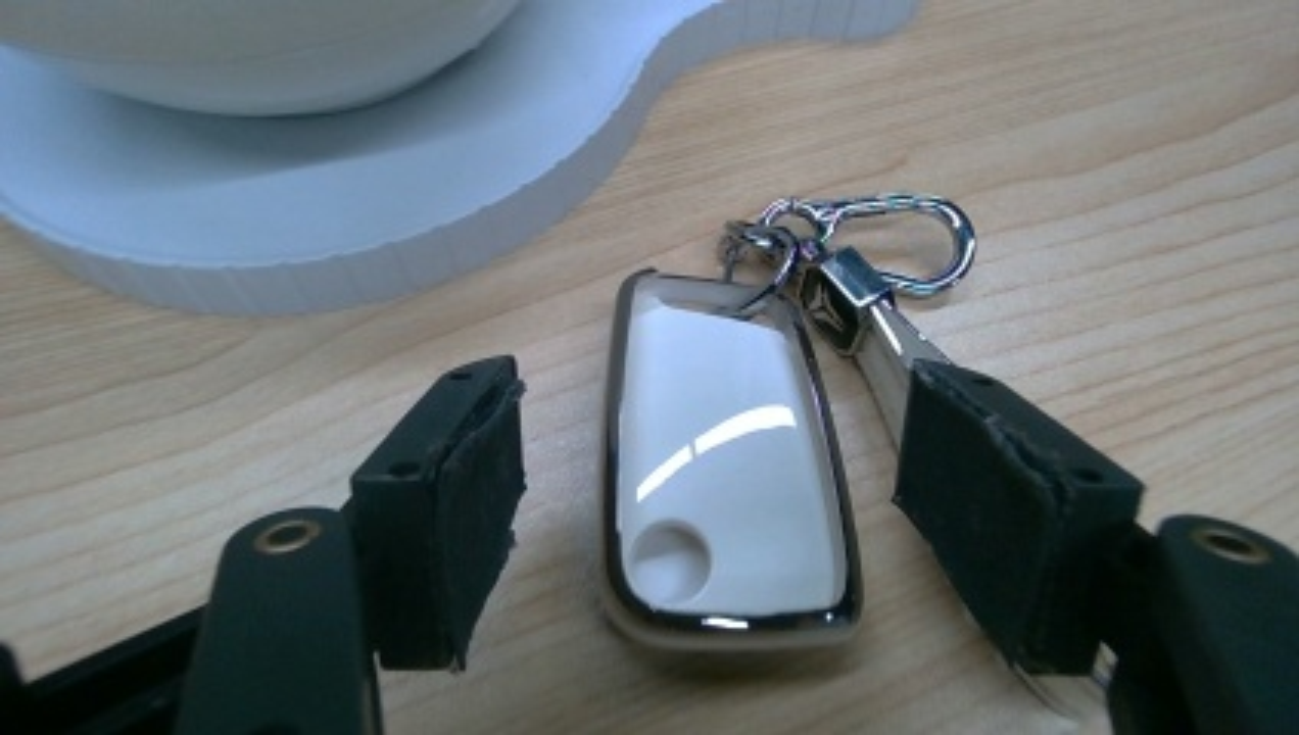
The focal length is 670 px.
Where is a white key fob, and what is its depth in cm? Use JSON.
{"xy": [733, 574], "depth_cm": 10.1}
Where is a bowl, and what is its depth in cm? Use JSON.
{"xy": [231, 56], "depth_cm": 11.1}
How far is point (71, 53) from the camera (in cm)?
11.0
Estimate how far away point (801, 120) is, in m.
0.174
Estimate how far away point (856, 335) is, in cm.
12.8
